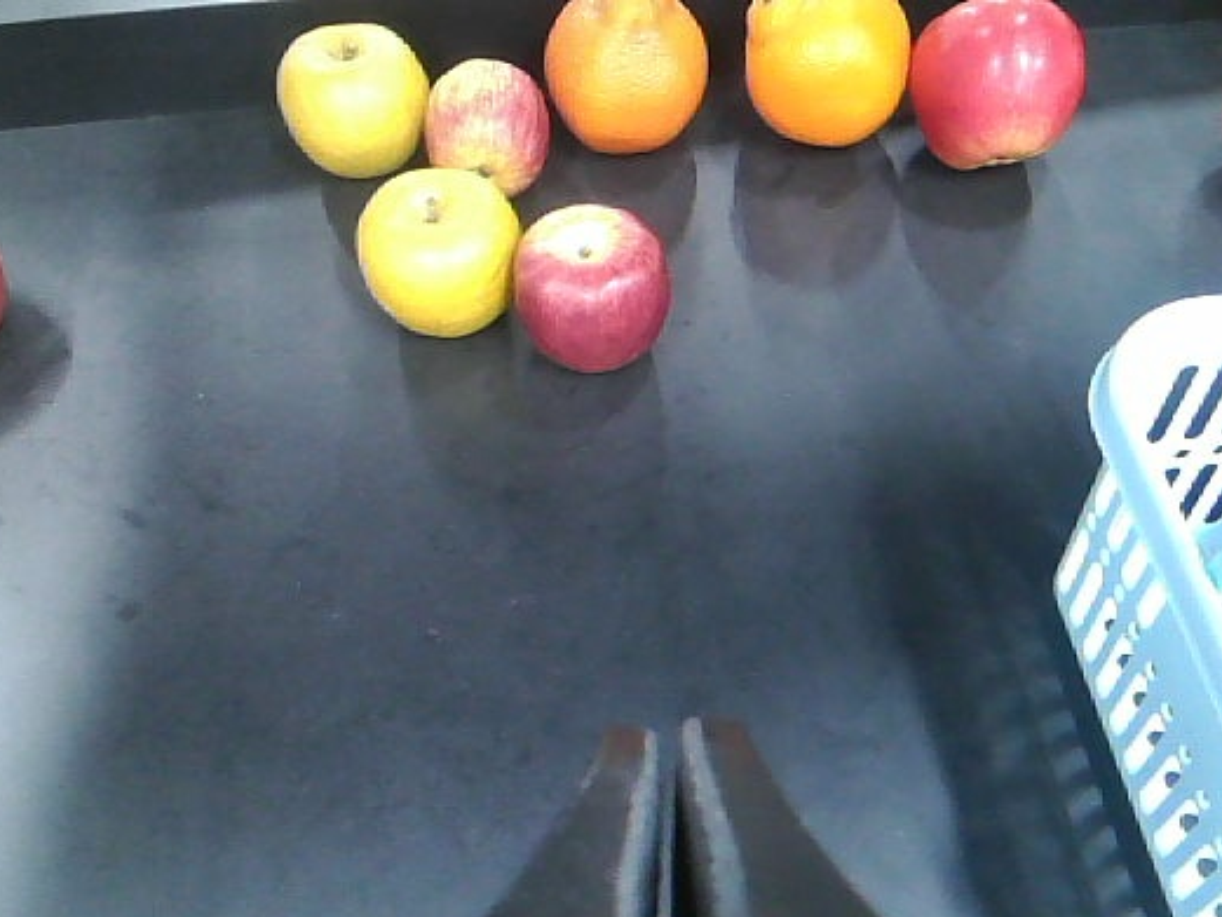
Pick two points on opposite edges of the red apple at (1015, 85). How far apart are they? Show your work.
True size: about 9.2 cm
Opposite edges: (908, 85), (1084, 85)
Apparent size = 1084 - 908 = 176 px
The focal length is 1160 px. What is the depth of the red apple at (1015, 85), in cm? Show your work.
Distance = focal length * true size / apparent size = 1160 * 9.2 / 176 = 60.6 cm
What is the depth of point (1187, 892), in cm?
41.8
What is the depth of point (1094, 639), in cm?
47.6
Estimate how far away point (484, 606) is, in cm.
51.5
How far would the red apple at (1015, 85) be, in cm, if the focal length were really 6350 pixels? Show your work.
Distance = focal length * true size / apparent size = 6350 * 9.2 / 176 = 331.9 cm
